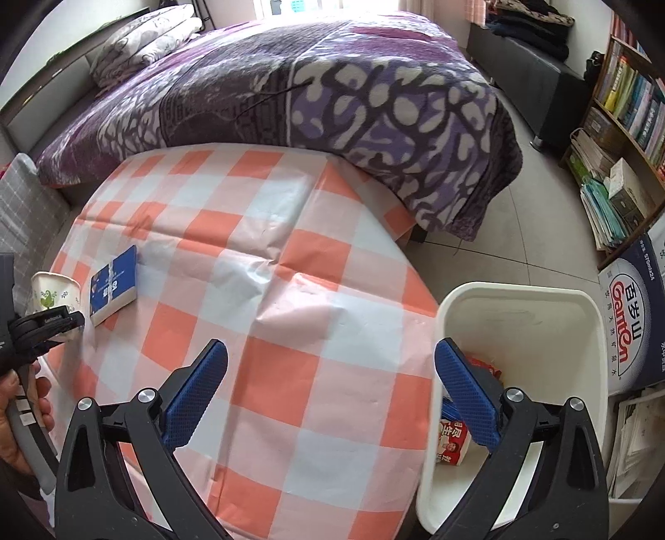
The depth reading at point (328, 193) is 266 millimetres.
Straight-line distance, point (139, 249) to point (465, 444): 497 millimetres.
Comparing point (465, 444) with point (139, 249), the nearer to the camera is point (139, 249).
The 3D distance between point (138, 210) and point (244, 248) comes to 191 millimetres.
